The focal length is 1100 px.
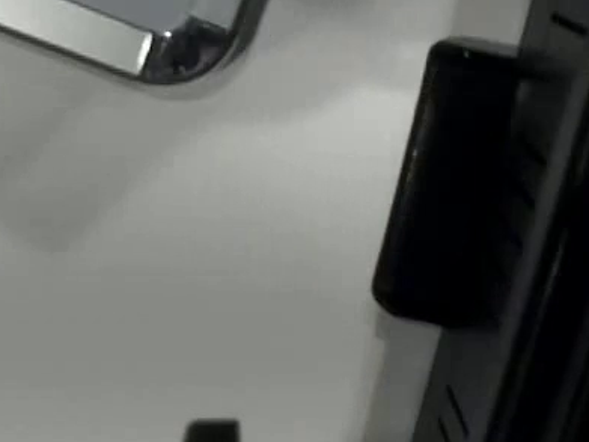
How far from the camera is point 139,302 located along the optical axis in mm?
309

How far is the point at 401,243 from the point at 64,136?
0.094 metres

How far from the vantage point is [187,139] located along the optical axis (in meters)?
0.297

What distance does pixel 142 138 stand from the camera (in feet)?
0.972

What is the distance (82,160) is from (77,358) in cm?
5.7

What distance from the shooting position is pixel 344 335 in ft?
1.028

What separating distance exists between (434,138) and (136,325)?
3.84 inches

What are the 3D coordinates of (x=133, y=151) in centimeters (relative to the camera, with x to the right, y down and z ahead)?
(-4.2, -1.8, 29.7)

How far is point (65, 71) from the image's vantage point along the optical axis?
11.44 inches

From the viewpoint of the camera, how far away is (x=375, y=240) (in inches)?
12.05

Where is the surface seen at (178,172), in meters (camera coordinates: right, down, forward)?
(-0.031, -0.012, 0.299)

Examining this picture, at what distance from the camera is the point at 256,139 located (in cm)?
29.7

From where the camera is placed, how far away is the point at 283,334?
31.3 centimetres

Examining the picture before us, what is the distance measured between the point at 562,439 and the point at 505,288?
2.07 inches

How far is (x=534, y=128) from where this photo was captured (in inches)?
10.23

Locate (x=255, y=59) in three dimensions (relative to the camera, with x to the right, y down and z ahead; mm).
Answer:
(-10, -41, 292)
